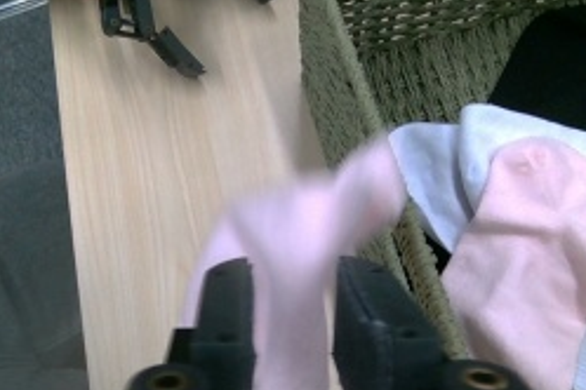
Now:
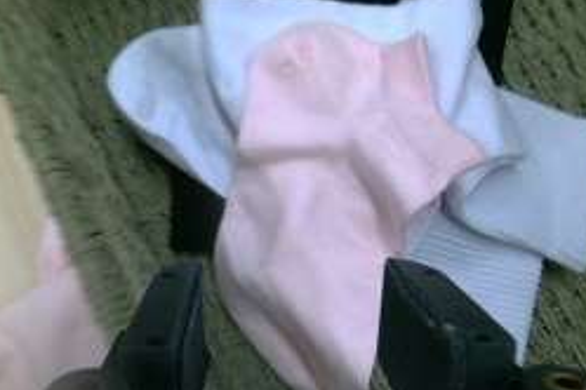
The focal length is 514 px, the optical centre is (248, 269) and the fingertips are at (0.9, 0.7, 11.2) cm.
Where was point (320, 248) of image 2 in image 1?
[527, 303]
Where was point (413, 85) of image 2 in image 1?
out of view
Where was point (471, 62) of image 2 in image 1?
out of view
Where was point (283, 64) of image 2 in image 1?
[520, 164]
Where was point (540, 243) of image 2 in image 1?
out of view
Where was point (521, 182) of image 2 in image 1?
out of view
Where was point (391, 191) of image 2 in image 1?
out of view
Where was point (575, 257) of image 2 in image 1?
out of view
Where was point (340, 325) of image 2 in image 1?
[541, 363]
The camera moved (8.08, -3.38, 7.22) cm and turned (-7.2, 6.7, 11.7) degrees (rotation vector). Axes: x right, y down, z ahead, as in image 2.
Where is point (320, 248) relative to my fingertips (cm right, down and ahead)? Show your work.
Match in image 1: (527, 303)
Lens distortion: small
Without the rotation = (527, 303) rotated by (7.2, -6.7, -11.7) degrees = (450, 190)
Shift in x = 450 - 320 = 130 px
Pixels from centre = 450 - 248 = 202 px
Depth = (focal length · move right - pixels from centre · move ahead) / shift = (514 · 8.08 - 202 · 7.22) / 130 = (4153.12 - 1458.44) / 130 = 2694.68 / 130 = 20.7 cm
Right of the camera = (x - centre x) · depth / focal length = (320 - 248) · 20.7 / 514 = 2.9 cm
Down from the camera = (y - centre y) · depth / focal length = (248 - 269) · 20.7 / 514 = -0.8 cm
Offset = (right, down, depth) - fingertips = (2.9, -0.8, 20.7) - (0.9, 0.7, 11.2) = (2.0, -1.5, 9.5) cm
Would the fingertips close on that exact spot? no
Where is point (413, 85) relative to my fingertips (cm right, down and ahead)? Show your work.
Match in image 1: out of view, so can't triangulate
Depth by eye ≈ 20.4 cm
Right of the camera = (x - centre x) · depth / focal length = (413 - 248) · 20.4 / 514 = 6.5 cm
Down from the camera = (y - centre y) · depth / focal length = (85 - 269) · 20.4 / 514 = -7.3 cm
Offset = (right, down, depth) - fingertips = (6.5, -7.3, 20.4) - (0.9, 0.7, 11.2) = (5.6, -8.0, 9.2) cm
Would the fingertips close on that exact spot? no
